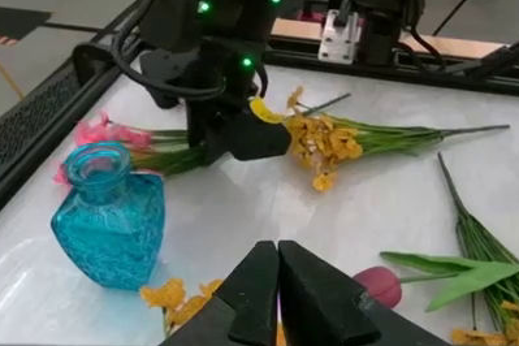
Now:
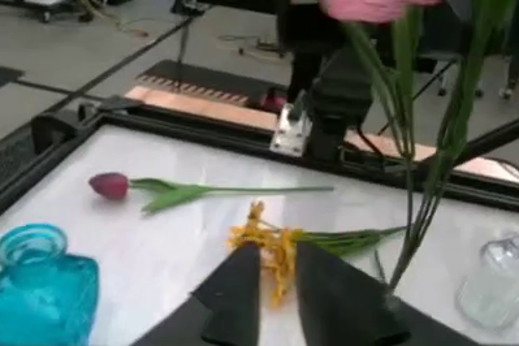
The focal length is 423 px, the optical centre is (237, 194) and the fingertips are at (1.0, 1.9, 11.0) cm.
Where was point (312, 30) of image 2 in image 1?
out of view
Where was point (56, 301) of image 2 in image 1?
[127, 215]
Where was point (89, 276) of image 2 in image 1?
[155, 191]
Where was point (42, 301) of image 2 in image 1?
[114, 216]
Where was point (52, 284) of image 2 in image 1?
[121, 199]
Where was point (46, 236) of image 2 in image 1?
[109, 154]
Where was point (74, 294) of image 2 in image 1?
[143, 209]
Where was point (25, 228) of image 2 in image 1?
[88, 147]
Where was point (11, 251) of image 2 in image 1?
[77, 170]
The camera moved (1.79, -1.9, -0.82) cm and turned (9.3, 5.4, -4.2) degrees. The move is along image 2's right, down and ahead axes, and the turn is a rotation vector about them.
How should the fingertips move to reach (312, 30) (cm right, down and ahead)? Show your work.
In image 1: out of view, so can't triangulate
Depth: about 24.3 cm
Right of the camera = (x - centre x) * depth / focal length = (312 - 237) * 24.3 / 423 = 4.3 cm
Down from the camera = (y - centre y) * depth / focal length = (30 - 194) * 24.3 / 423 = -9.4 cm
Offset = (right, down, depth) - fingertips = (4.3, -9.4, 24.3) - (1.0, 1.9, 11.0) = (3.3, -11.3, 13.3) cm
Between the fingers? no
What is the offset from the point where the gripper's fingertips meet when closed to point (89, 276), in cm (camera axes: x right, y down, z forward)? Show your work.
In image 1: (155, 191)
Lens distortion: small
Corrected for the turn = (155, 191) rotated by (-9.3, -5.4, 4.2) degrees = (109, 253)
Parallax in y = 253 - 276 = -23 px
Pixels from centre = 253 - 194 = 59 px
Depth = (focal length * move down - pixels from centre * move ahead) / parallax = (423 * (-1.9) - 59 * (-0.82)) / (-23) = (-803.7 - (-48.38)) / (-23) = -755.32 / (-23) = 32.8 cm
Right of the camera = (x - centre x) * depth / focal length = (89 - 237) * 32.8 / 423 = -11.5 cm
Down from the camera = (y - centre y) * depth / focal length = (276 - 194) * 32.8 / 423 = 6.4 cm
Offset = (right, down, depth) - fingertips = (-11.5, 6.4, 32.8) - (1.0, 1.9, 11.0) = (-12.5, 4.5, 21.8) cm
Between the fingers? no
